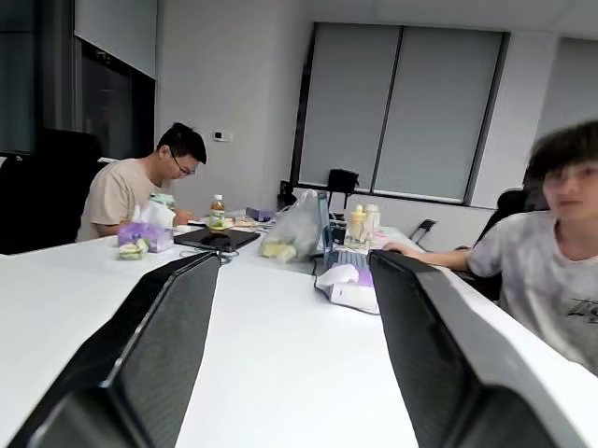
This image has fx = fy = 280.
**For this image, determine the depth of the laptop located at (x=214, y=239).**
about 0.936 m

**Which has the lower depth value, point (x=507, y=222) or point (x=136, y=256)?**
point (x=136, y=256)

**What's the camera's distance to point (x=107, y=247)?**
about 0.785 m

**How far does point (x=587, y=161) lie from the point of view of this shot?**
about 0.599 m

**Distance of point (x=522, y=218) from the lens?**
about 0.864 m

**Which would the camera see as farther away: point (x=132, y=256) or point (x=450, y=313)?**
point (x=132, y=256)

